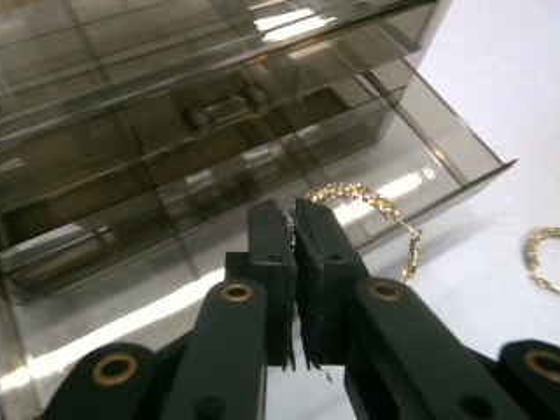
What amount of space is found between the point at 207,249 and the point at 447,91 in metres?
0.215

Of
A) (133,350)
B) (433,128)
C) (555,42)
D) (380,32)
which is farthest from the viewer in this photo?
(555,42)

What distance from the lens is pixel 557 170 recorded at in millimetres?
264

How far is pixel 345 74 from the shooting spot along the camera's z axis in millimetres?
178

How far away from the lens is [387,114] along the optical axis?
235mm

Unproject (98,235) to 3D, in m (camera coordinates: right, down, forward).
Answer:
(-0.083, 0.012, 0.166)

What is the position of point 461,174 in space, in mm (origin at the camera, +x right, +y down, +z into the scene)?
(92, -18, 203)

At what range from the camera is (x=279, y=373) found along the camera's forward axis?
18.0 cm

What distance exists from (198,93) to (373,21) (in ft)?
0.265

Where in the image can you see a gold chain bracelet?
[378, 203]

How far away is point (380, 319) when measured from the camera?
0.065 meters

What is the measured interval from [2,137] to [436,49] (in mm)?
317

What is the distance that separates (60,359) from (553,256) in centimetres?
26.9

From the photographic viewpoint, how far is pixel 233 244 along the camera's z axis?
0.686 ft

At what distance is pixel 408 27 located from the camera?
0.579ft

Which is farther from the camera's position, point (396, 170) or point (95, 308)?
point (396, 170)

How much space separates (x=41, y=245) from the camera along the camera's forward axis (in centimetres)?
15.0

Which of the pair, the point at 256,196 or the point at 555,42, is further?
the point at 555,42
